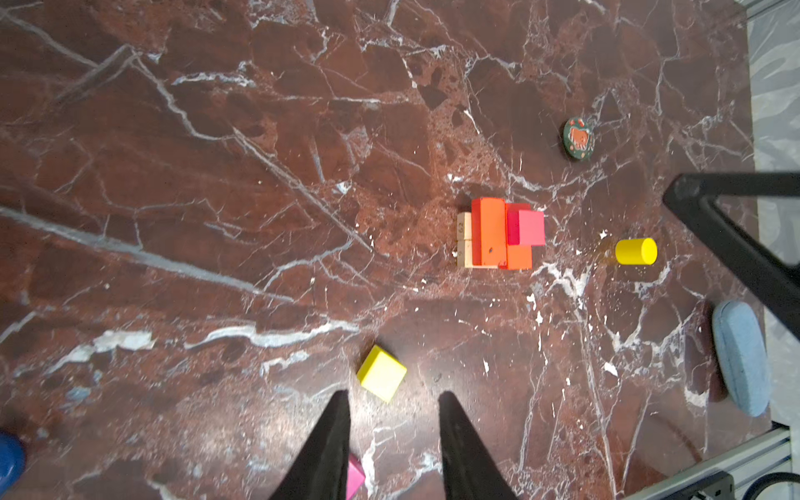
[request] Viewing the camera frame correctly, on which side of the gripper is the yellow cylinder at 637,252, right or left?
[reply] right
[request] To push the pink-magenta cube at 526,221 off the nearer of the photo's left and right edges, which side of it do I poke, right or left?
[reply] left
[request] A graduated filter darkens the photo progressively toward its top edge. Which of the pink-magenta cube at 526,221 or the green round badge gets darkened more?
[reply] the green round badge
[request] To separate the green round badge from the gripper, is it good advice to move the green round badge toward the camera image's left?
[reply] no
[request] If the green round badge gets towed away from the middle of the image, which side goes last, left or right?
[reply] left
